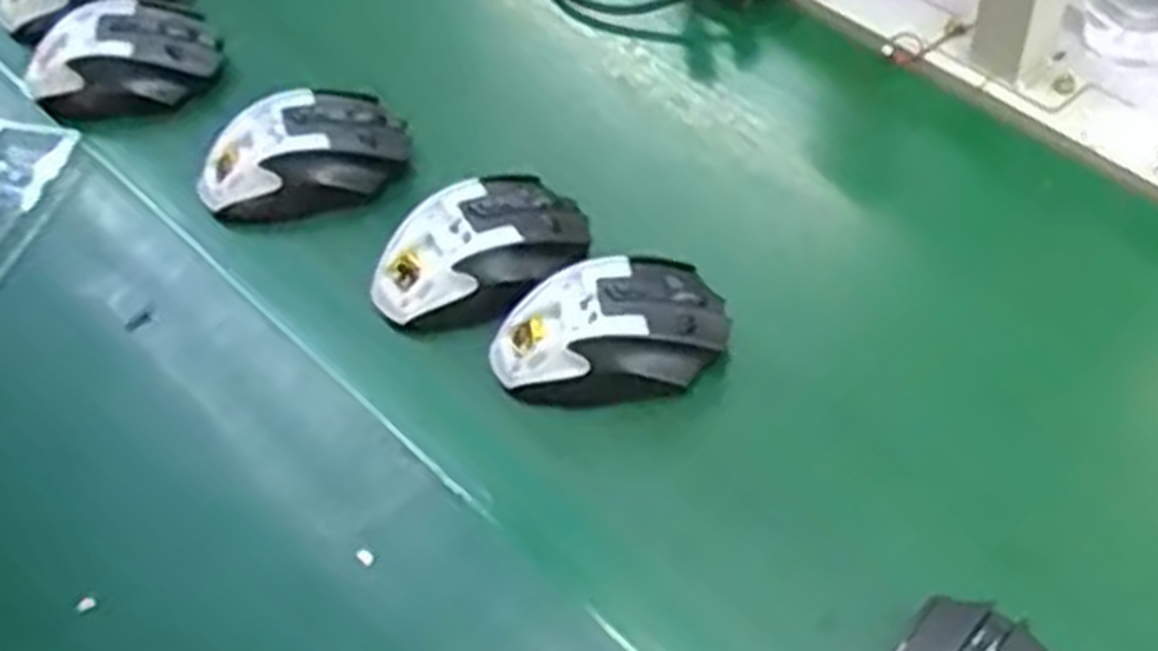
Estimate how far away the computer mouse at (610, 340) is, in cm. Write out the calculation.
Edges: (489, 354), (731, 320)
Actual size ≈ 12.2 cm
Size in the image = √((731 − 489)² + (354 − 320)²) = 244 px
Focal length ≈ 1150 px
Distance from the camera = focal length × actual size ÷ size in the image = 1150 × 12.2 ÷ 244 = 57.5 cm
